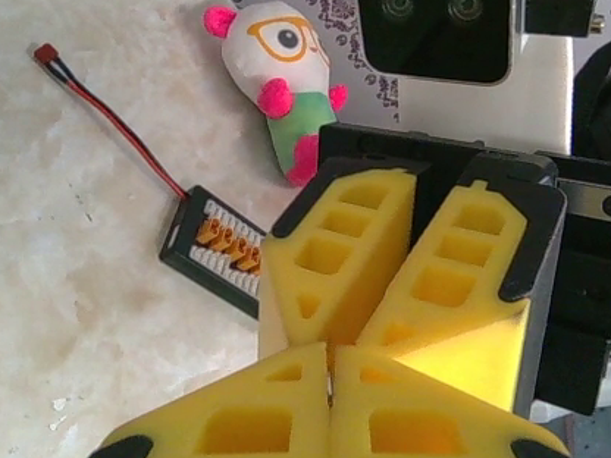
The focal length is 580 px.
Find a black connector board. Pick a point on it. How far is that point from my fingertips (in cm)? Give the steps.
Where the fingertips would meet: at (331, 375), depth ≈ 9.4 cm
Black connector board: at (210, 244), depth ≈ 43.7 cm
Forward = object depth − fingertip depth = 43.7 − 9.4 = 34.3 cm
Right of the fingertips ≈ -8.8 cm
Down from the fingertips ≈ 2.6 cm
Straight-line distance = √(forward² + right² + down²) = √(34.3² + (-8.8)² + 2.6²) = 35.5 cm
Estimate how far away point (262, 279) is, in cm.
12.6
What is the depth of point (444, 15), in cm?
14.6
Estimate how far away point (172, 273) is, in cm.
42.2
